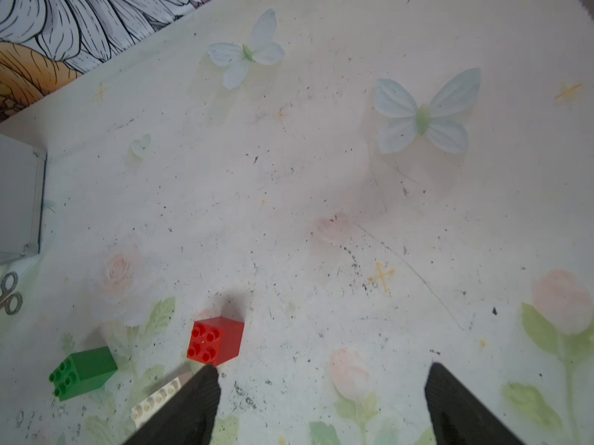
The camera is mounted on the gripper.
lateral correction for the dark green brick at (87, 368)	left
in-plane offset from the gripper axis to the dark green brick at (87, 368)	0.258 m to the left; 0.157 m down
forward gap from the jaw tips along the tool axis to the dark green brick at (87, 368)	0.116 m
